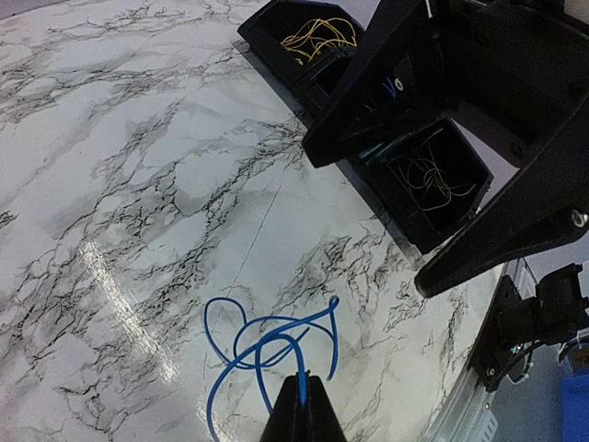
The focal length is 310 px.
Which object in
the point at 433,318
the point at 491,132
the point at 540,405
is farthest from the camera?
the point at 540,405

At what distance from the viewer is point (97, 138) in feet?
0.755

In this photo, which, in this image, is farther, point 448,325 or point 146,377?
point 448,325

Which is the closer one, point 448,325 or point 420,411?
point 420,411

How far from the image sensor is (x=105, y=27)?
0.284 meters

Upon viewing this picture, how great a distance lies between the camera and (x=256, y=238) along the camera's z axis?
10.41 inches

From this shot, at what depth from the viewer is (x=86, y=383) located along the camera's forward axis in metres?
0.156

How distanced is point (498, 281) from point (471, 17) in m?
0.458

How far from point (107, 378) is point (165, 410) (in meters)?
0.046

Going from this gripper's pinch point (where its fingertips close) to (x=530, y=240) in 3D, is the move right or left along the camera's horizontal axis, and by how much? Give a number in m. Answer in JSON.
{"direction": "right", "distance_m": 0.076}

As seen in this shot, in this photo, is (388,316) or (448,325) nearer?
(388,316)

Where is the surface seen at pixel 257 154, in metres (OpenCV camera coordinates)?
(-0.043, -0.073, 0.304)

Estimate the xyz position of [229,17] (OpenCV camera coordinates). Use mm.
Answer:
(-109, -322, 396)

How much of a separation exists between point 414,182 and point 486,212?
361 millimetres

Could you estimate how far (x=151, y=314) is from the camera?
0.654 feet

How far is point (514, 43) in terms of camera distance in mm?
72

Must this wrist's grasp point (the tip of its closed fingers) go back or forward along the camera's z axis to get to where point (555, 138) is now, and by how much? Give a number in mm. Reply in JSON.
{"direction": "back", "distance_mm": 36}

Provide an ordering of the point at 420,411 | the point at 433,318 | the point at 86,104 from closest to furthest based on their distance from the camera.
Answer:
1. the point at 86,104
2. the point at 420,411
3. the point at 433,318

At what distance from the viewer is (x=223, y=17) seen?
39.0 centimetres

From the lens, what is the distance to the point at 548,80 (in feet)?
0.225

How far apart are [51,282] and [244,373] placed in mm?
158

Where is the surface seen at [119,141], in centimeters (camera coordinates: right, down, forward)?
(-16.3, -7.7, 24.0)

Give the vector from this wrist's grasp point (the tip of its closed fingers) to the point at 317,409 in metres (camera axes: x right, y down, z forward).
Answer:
(0.003, -0.007, -0.023)

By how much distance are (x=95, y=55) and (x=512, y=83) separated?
15.02 inches

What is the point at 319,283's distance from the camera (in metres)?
0.274

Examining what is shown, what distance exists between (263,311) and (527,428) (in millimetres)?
472

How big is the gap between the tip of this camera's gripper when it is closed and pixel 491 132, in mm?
128
